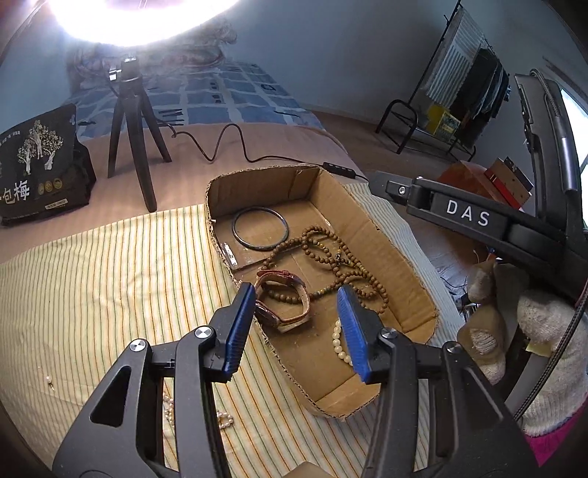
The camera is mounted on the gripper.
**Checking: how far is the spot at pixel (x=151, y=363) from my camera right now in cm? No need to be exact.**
about 6 centimetres

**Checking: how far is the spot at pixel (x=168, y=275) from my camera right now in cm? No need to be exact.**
about 21 centimetres

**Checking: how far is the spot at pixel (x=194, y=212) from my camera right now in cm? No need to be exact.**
about 27 centimetres

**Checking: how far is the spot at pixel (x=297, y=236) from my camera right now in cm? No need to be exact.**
about 29 centimetres

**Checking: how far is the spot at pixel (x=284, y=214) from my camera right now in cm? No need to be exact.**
about 31 centimetres

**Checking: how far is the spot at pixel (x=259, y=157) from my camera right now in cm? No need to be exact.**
about 40 centimetres

